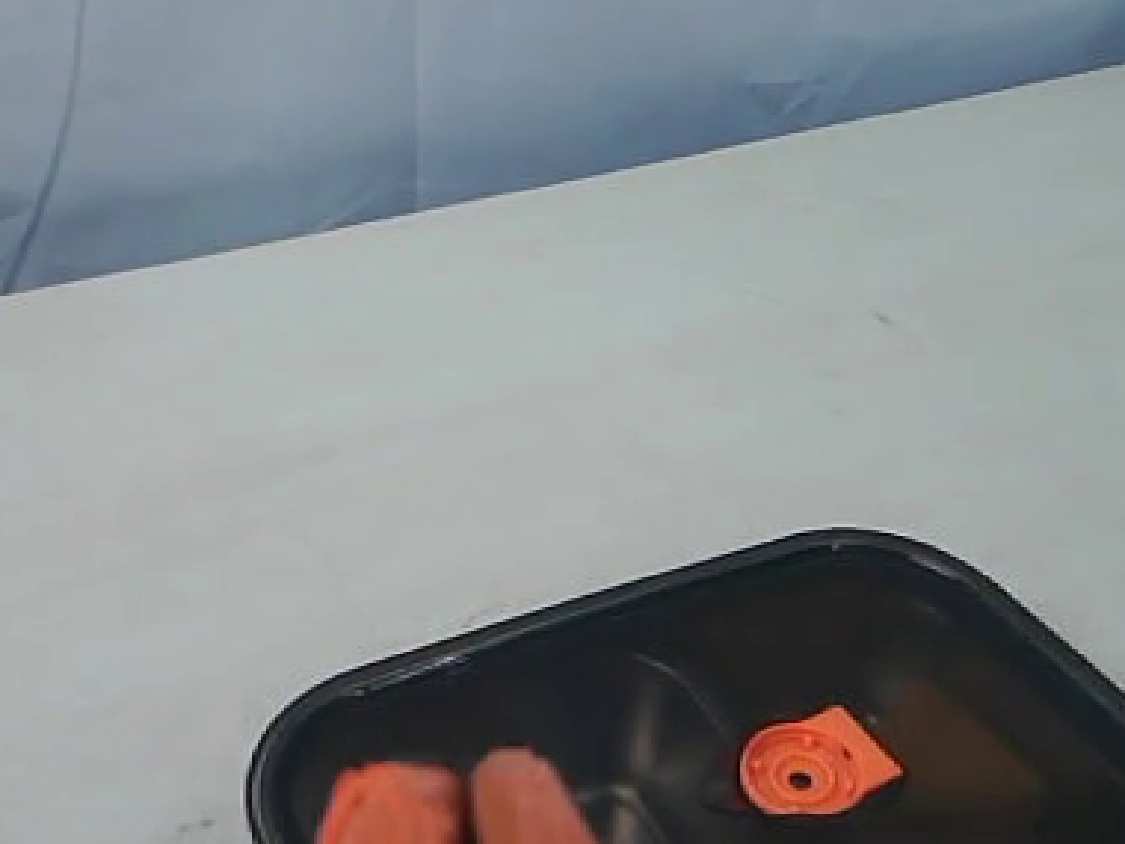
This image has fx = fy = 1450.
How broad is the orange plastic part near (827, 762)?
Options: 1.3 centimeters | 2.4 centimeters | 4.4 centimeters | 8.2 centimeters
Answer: 2.4 centimeters
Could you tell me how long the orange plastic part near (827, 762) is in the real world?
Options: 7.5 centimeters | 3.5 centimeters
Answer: 3.5 centimeters
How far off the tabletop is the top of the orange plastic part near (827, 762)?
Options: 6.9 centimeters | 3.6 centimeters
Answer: 6.9 centimeters
